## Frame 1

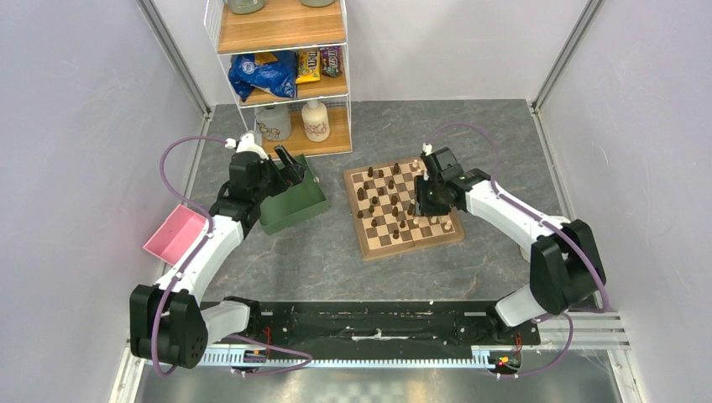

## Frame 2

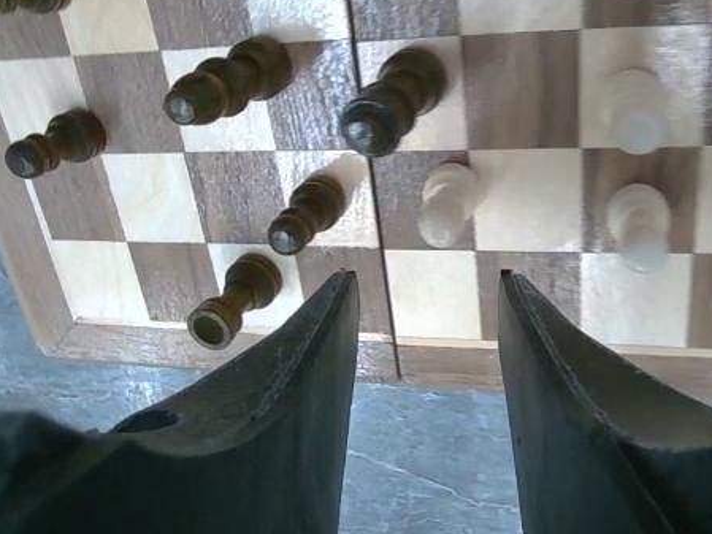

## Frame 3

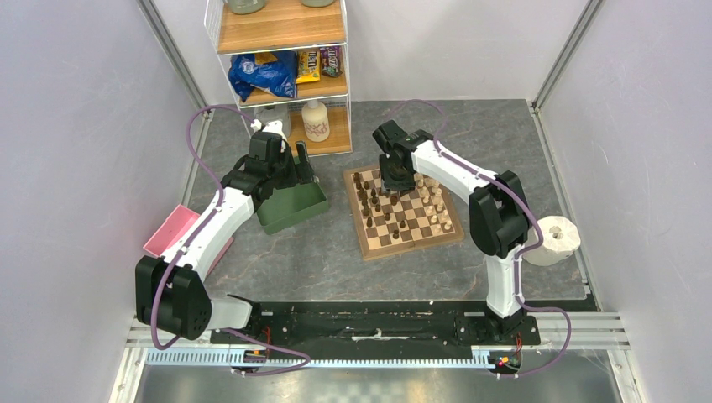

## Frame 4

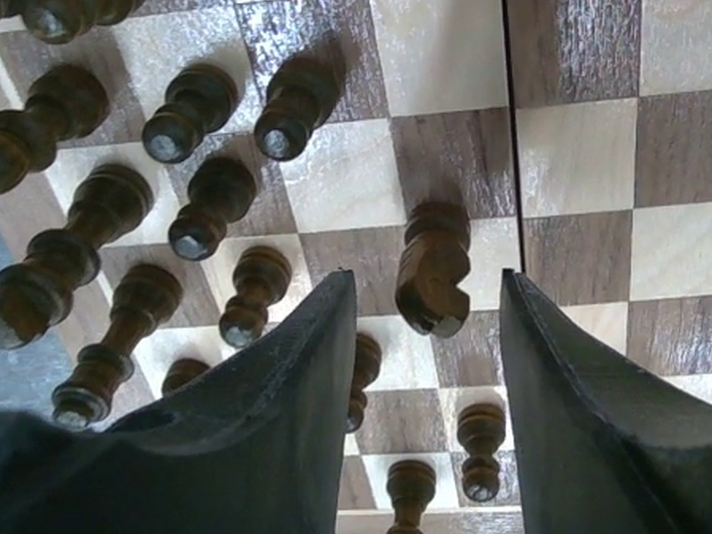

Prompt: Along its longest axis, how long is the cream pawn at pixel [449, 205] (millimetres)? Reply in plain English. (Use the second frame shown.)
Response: The true length of the cream pawn at pixel [449, 205], not its pixel size, is 23 mm.

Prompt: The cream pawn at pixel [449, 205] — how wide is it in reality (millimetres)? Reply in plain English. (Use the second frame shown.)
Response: To fit around the cream pawn at pixel [449, 205], the fingers should spread 15 mm.

